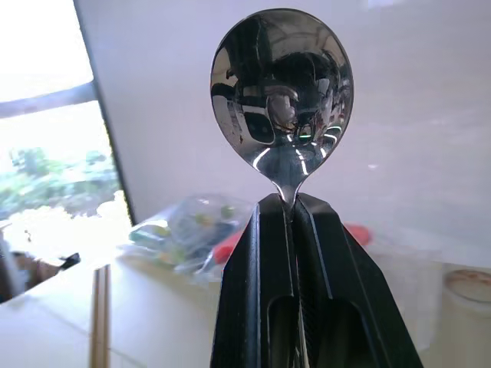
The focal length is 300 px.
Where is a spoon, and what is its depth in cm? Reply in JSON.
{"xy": [281, 77], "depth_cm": 9.8}
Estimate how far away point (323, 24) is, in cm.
9.3
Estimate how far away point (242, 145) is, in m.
0.107
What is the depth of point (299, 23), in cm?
9.4
